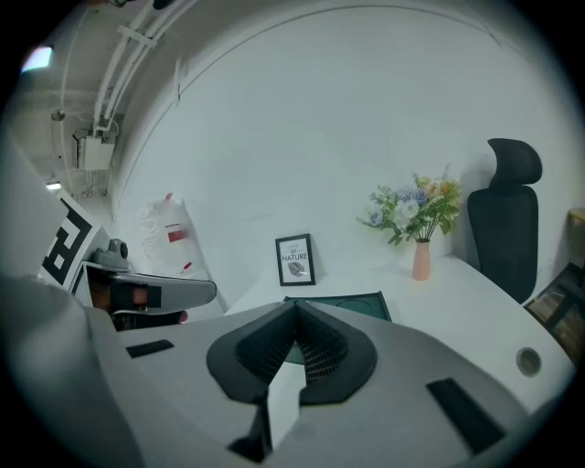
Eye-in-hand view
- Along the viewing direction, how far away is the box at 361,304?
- About 265mm from the camera.
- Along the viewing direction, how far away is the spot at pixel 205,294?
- About 120mm from the camera.
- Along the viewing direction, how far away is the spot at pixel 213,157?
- About 610mm from the camera.
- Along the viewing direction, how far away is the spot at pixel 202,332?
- About 54mm from the camera.
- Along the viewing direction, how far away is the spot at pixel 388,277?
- About 421mm from the camera.
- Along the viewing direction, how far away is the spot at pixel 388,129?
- About 359mm from the camera.
